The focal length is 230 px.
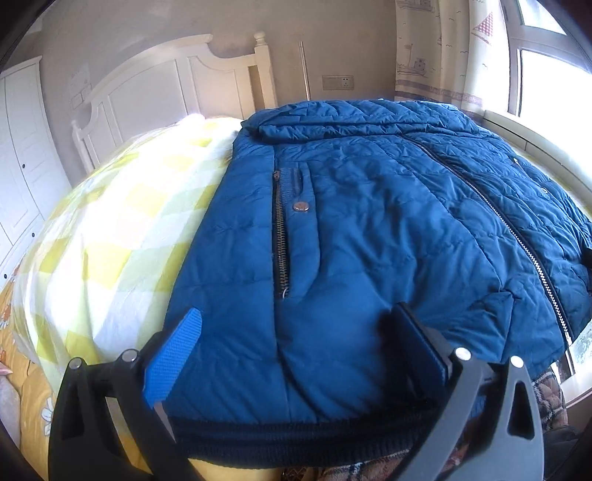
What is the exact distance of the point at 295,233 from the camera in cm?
15.3

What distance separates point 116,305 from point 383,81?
56.87 inches

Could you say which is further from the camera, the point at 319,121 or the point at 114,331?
the point at 319,121

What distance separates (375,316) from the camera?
0.097m

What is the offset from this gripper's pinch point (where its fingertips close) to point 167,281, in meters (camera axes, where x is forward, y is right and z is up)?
(0.025, -0.098, 0.006)

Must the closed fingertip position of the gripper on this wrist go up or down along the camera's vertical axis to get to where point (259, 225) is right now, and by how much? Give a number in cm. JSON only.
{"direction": "up", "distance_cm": 4.8}

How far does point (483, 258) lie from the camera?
103mm

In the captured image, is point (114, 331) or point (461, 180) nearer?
point (114, 331)

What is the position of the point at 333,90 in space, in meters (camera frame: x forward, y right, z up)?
(1.048, 0.213, 0.850)

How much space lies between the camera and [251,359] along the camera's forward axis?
89 millimetres

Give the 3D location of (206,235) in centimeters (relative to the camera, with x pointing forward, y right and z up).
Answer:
(16.5, -6.8, 0.6)

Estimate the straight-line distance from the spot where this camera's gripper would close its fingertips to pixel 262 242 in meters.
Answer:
0.046

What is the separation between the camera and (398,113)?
0.326m

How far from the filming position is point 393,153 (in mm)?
242

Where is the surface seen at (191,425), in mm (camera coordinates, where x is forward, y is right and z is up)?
(64, -43, -75)

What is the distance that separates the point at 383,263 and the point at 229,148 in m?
0.386

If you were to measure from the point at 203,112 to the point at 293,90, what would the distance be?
52.0cm

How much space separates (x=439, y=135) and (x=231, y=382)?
16.64 inches

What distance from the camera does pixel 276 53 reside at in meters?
0.894

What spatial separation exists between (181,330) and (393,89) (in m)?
1.452

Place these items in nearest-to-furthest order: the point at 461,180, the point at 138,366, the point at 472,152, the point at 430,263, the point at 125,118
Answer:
the point at 138,366 → the point at 430,263 → the point at 461,180 → the point at 472,152 → the point at 125,118

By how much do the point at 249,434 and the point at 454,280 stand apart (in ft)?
0.393

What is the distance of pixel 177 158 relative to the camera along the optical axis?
1.129ft

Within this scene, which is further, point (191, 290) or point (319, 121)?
point (319, 121)

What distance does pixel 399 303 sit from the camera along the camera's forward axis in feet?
0.317

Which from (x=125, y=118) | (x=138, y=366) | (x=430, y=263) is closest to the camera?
(x=138, y=366)

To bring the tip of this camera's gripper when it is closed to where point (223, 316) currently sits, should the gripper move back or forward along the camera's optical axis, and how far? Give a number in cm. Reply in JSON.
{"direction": "back", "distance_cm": 2.3}
